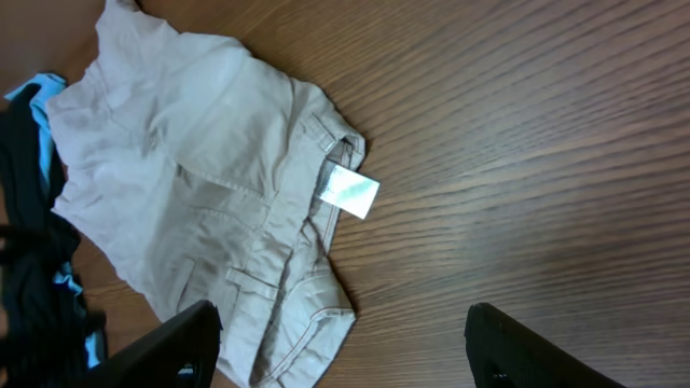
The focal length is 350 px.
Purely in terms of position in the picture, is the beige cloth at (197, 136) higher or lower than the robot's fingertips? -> The beige cloth at (197, 136) is higher in the picture.
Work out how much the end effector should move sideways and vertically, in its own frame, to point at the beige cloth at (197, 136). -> The gripper should go 6.9 inches left and 1.6 inches down.
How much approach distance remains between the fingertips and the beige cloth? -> I'd say 13.3 inches.
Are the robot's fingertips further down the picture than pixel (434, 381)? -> No.
